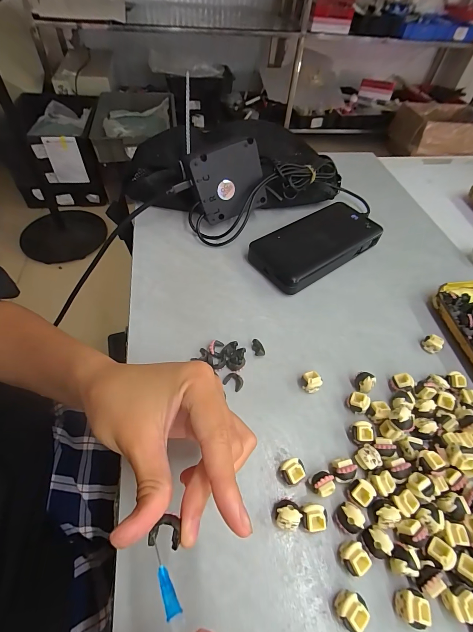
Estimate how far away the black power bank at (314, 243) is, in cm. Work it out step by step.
Edges: (263, 275), (365, 214)
True size: about 13.9 cm
Apparent size = sqrt((365 - 263)^2 + (275 - 214)^2) = 119 px
Focal length: about 300 px
Depth = focal length * true size / apparent size = 300 * 13.9 / 119 = 35.0 cm
